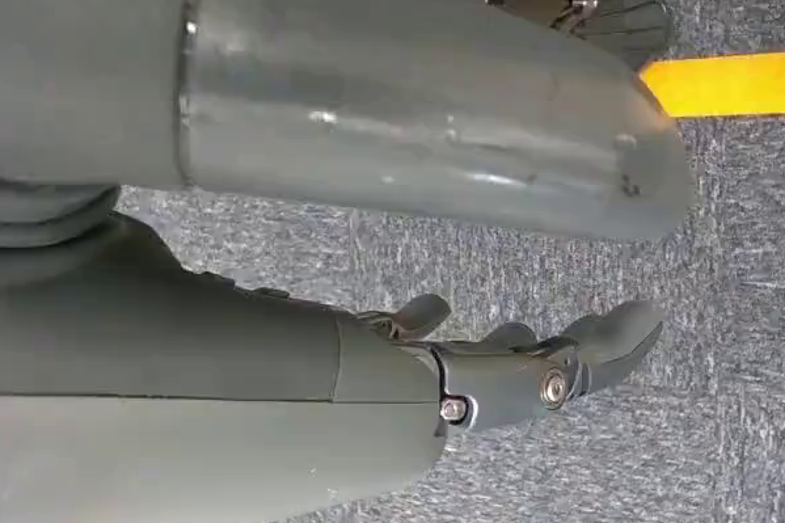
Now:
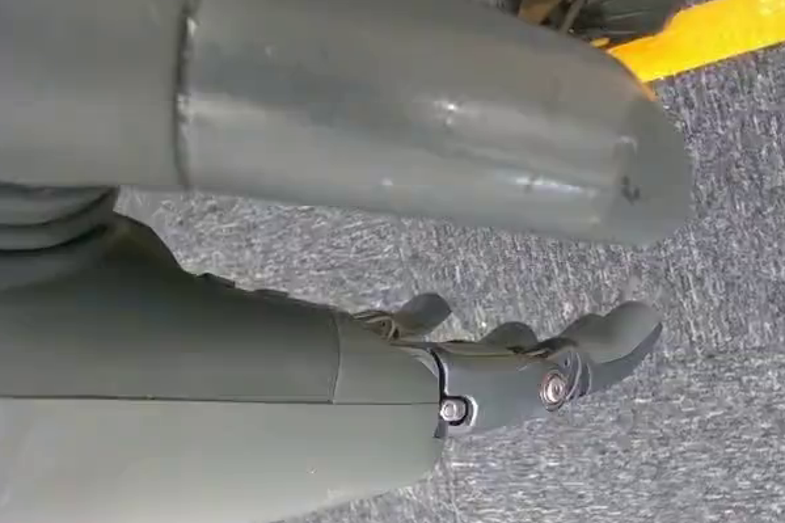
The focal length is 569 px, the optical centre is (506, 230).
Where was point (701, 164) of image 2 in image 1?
hidden
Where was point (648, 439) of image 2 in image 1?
[540, 446]
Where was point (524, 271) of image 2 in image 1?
[461, 268]
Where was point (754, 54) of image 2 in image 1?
[713, 120]
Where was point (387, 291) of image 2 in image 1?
[329, 255]
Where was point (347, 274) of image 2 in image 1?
[295, 230]
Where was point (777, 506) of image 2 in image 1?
out of view
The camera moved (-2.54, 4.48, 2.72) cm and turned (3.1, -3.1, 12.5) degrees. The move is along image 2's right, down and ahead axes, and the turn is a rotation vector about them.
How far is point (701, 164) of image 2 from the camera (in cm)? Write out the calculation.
In image 1: hidden, so can't triangulate
Depth: about 62.2 cm
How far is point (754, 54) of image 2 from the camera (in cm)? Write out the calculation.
In image 1: (713, 120)
Lens distortion: small
Without the rotation = (713, 120) rotated by (-3.1, 3.1, -12.5) degrees = (720, 104)
Disparity in y = 104 - 54 = 50 px
Pixels from centre = 104 - 230 = -126 px
Depth = (focal length * move down - pixels from centre * move ahead) / disparity = (569 * 4.48 - (-126) * 2.72) / 50 = (2549.12 - (-342.72)) / 50 = 2891.84 / 50 = 57.8 cm
